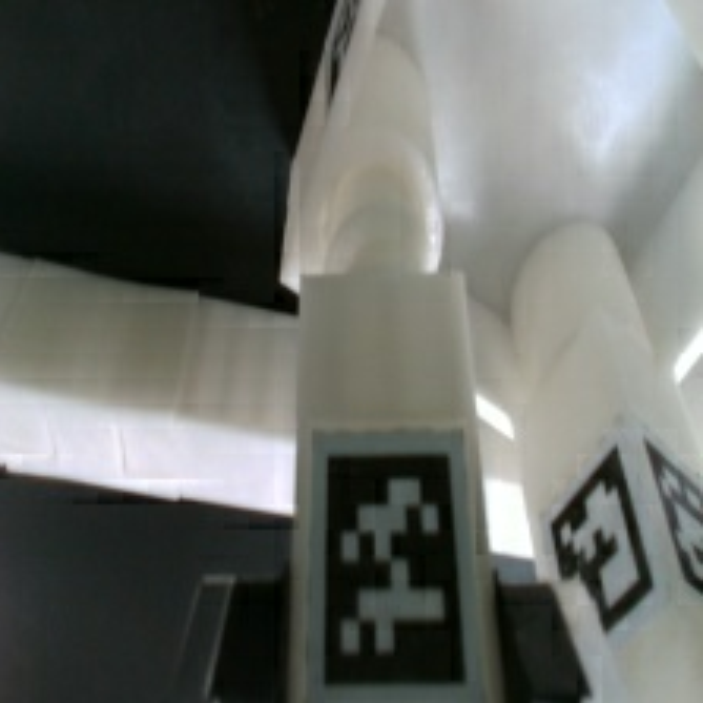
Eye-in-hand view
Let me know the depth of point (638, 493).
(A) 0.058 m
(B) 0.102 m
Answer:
B
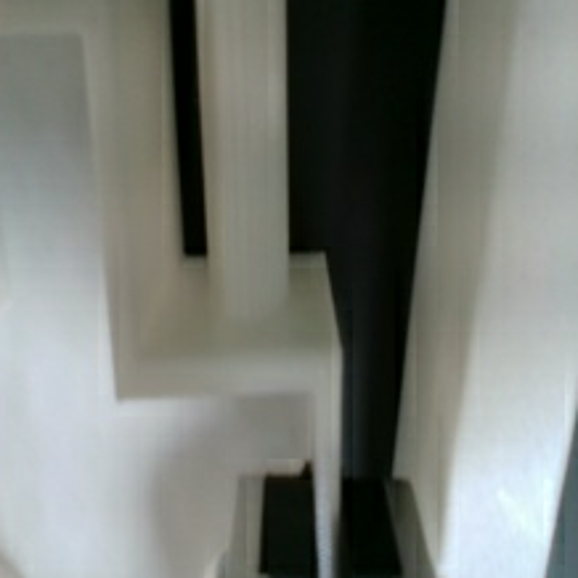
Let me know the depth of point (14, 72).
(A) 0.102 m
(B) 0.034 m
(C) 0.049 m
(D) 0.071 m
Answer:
D
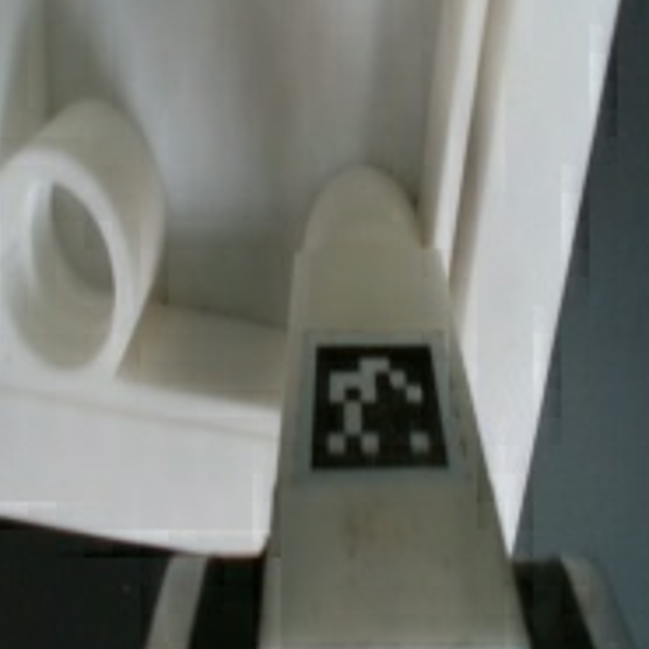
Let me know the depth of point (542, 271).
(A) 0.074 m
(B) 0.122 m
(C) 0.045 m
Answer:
B
